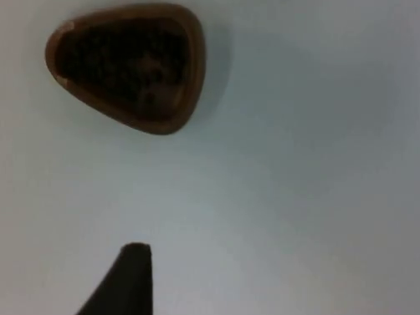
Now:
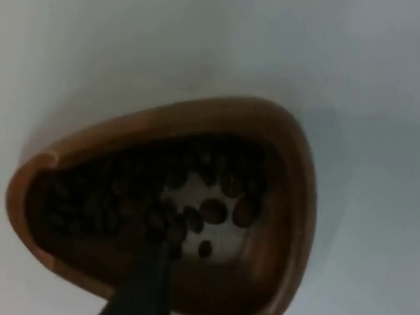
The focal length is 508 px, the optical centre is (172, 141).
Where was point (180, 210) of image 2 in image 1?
[138, 74]
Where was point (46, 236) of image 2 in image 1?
[63, 71]
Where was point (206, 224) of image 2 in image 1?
[151, 82]
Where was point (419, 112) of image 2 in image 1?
[271, 31]
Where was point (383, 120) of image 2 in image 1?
[252, 34]
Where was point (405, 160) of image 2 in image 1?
[262, 57]
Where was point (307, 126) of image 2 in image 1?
[211, 33]
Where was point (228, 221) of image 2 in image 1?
[163, 81]
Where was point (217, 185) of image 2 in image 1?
[159, 60]
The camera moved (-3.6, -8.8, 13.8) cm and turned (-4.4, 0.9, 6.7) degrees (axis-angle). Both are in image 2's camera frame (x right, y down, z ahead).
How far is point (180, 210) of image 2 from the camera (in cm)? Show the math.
Same point in image 1: (138, 74)
Lens distortion: small
Corrected for the turn = (138, 74) rotated by (4.4, -0.9, -6.7) degrees = (120, 39)
Shift in y = 39 - 210 = -171 px
Pixels from centre = 39 - 141 = -102 px
Depth = (focal length × move down - pixels from centre × move ahead) / shift = (508 × (-8.8) - (-102) × 13.8) / (-171) = (-4470.4 - (-1407.6)) / (-171) = -3062.8 / (-171) = 17.9 cm
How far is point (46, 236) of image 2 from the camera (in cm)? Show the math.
Same point in image 1: (63, 71)
Lens distortion: small
Corrected for the turn = (63, 71) rotated by (4.4, -0.9, -6.7) degrees = (43, 44)
Shift in y = 44 - 236 = -192 px
Pixels from centre = 44 - 141 = -97 px
Depth = (focal length × move down - pixels from centre × move ahead) / shift = (508 × (-8.8) - (-97) × 13.8) / (-192) = (-4470.4 - (-1338.6)) / (-192) = -3131.8 / (-192) = 16.3 cm
